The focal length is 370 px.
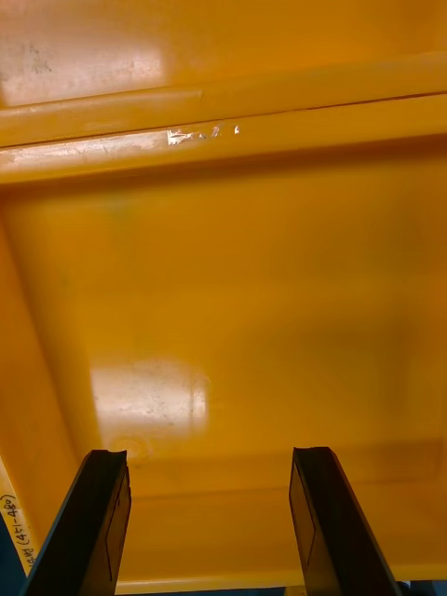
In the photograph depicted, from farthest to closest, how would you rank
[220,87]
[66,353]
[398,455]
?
[398,455] → [66,353] → [220,87]

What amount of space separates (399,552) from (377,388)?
11.6 cm

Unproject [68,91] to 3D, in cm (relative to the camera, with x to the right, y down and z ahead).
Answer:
(-8.5, -11.5, 21.1)

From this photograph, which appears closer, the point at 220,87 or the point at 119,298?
the point at 220,87

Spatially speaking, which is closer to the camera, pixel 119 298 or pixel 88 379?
pixel 119 298

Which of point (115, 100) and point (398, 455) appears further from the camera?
point (398, 455)

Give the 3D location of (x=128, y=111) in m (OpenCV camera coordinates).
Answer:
(-0.037, -0.076, 0.156)

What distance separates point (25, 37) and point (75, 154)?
9.9cm

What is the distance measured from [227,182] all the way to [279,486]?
0.25 meters

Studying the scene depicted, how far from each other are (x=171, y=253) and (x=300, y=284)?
8.8 cm

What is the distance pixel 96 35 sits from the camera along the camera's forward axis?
201 millimetres

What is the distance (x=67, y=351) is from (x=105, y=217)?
10.5 cm

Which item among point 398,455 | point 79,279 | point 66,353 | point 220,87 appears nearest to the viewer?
point 220,87

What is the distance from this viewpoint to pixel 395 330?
255 mm

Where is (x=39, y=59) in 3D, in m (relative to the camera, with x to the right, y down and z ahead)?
(-0.099, -0.131, 0.205)

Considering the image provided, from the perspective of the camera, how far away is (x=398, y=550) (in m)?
0.26

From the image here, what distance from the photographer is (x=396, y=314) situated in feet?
0.82

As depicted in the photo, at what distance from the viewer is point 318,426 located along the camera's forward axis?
285 millimetres

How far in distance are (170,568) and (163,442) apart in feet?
0.28

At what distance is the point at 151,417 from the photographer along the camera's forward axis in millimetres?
286

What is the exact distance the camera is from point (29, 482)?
24.9 cm

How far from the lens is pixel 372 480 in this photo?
30.1 centimetres

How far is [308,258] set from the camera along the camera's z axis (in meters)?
0.24
